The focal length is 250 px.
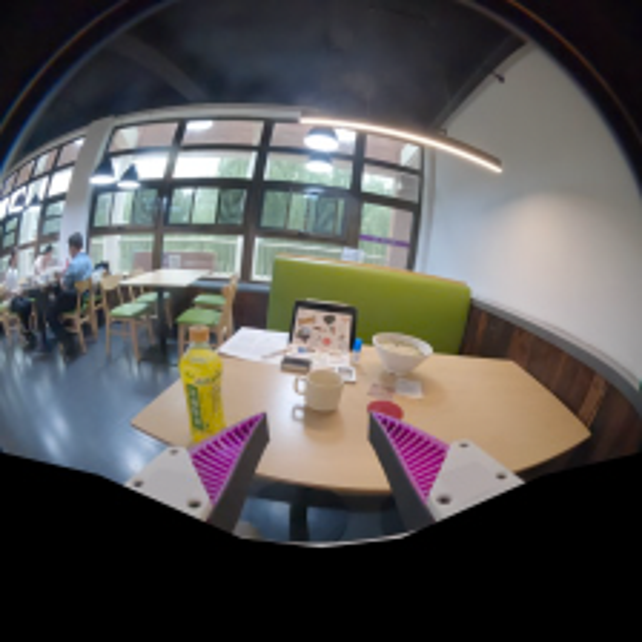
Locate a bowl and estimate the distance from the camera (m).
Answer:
[396, 359], 0.714 m

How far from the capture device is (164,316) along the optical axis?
6.902ft

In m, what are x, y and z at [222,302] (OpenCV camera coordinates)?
(-1.101, -0.189, 2.592)

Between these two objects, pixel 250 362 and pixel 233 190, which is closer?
pixel 250 362

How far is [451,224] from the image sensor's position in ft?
7.884

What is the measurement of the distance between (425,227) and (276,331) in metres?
2.708

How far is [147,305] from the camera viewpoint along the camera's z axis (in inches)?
80.39

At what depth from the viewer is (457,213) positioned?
2.243m

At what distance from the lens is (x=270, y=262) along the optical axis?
335.7cm

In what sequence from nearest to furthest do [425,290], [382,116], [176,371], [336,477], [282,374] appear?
[336,477], [282,374], [425,290], [176,371], [382,116]

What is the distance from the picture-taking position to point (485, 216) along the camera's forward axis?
5.545 ft

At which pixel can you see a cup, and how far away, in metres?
[319, 388], 0.517 metres

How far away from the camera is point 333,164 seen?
118.82 inches

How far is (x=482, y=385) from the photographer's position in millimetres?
728

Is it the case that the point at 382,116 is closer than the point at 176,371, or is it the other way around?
the point at 176,371

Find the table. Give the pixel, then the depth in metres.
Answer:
(488, 411), 0.571 metres

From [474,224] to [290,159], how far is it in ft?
8.238

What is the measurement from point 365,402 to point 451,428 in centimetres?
23.2

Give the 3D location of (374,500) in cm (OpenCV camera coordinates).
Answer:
(27.1, 94.9, 103.9)

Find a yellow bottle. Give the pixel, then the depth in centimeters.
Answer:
[204, 388], 33.8 centimeters

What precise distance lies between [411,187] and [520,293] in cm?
259.4
